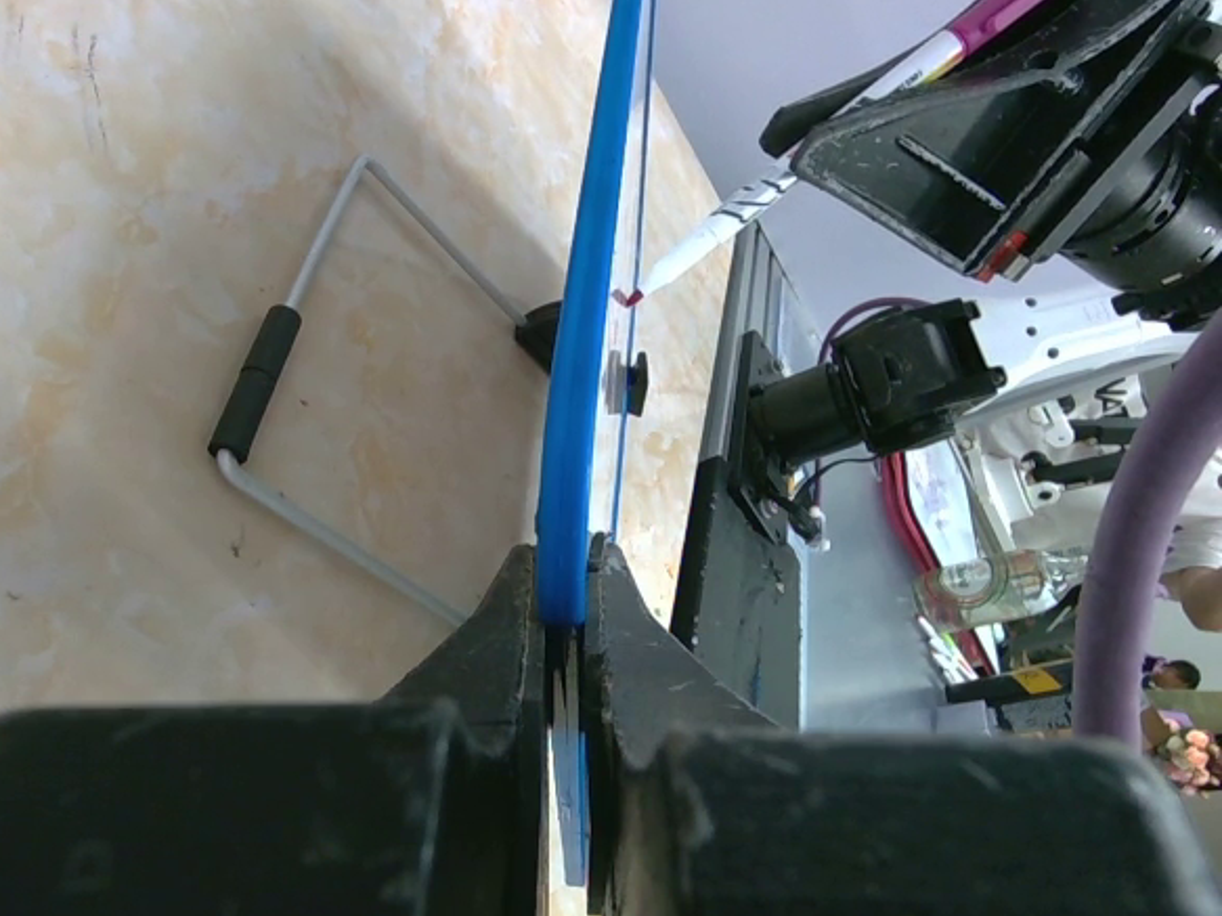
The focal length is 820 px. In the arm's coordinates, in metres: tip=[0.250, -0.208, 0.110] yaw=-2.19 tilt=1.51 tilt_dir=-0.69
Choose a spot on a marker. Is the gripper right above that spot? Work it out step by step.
Marker: pixel (917, 74)
Spot straight below the gripper: (243, 680)
Error right in the image ≈ 0.070 m
Error up in the image ≈ 0.171 m
Image right, in the arm's axes = (cos(yaw), sin(yaw)) = (cos(-2.19), sin(-2.19)) = (-0.580, -0.814)
Image up, in the arm's axes = (-sin(yaw), cos(yaw)) = (0.814, -0.580)
Move = error right × image right + error up × image up = 0.070 × (-0.580, -0.814) + 0.171 × (0.814, -0.580) = (0.099, -0.156) m
Target = tip + move = (0.250, -0.208) + (0.099, -0.156) = (0.349, -0.364) m
Distance to move = √(0.099² + (-0.156)²) = 0.185 m
Lined up (within 0.02 m)? 0.185 ≥ 0.02, so no
